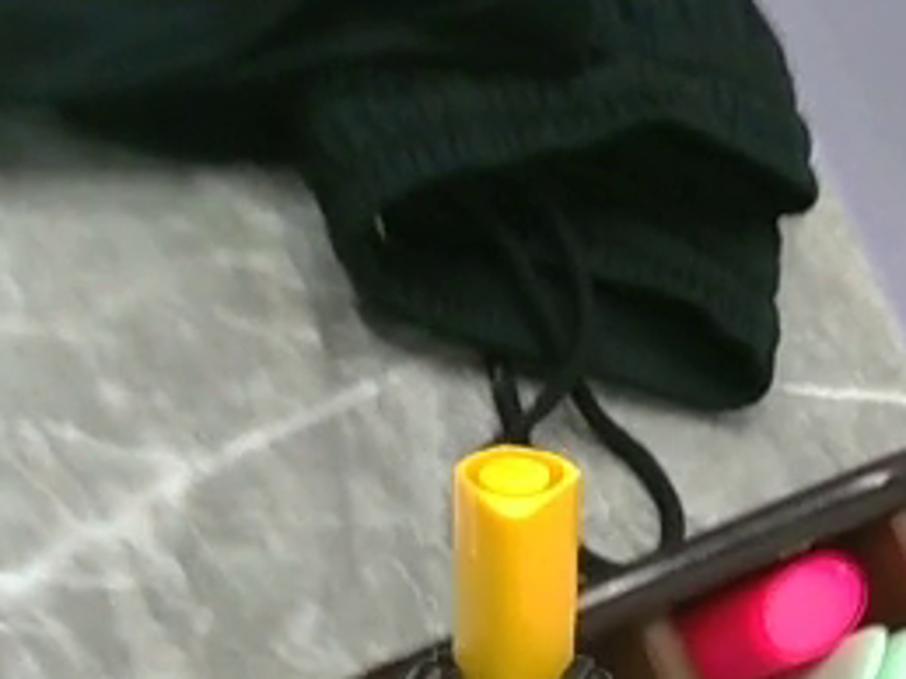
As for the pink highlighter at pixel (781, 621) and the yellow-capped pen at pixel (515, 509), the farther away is the pink highlighter.
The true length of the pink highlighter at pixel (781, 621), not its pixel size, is 3 cm.
